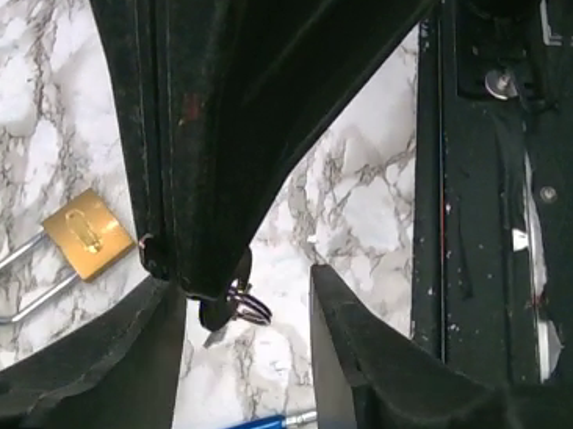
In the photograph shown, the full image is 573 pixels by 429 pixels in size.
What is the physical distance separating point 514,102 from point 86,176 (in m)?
0.341

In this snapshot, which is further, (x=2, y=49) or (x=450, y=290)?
(x=2, y=49)

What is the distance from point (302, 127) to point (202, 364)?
0.327 metres

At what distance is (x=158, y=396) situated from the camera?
114 millimetres

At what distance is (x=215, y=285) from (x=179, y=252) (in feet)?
0.033

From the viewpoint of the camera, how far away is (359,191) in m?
0.463

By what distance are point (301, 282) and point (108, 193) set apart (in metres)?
0.162

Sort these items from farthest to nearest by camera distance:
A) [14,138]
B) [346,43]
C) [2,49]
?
[2,49] → [14,138] → [346,43]

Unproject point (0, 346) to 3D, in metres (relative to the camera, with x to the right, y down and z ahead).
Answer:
(-0.199, 0.092, 0.422)

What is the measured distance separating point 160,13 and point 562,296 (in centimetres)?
41.1

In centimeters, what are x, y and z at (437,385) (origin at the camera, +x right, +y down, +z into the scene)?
(1.9, 2.2, 7.8)

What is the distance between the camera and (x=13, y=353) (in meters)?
0.420

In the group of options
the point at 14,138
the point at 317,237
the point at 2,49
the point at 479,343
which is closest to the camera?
the point at 479,343

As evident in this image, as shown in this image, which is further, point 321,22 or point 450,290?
point 450,290

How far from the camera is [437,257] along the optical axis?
0.444m

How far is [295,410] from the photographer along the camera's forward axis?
40.4cm

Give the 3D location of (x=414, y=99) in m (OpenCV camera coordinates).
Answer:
(0.102, -0.093, 0.493)

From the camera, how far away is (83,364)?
0.282ft

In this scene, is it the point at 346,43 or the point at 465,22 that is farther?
the point at 465,22

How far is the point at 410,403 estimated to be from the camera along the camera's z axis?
0.071m

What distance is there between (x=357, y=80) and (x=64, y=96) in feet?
1.429

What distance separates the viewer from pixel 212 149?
0.093 m

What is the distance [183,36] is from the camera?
0.084 m
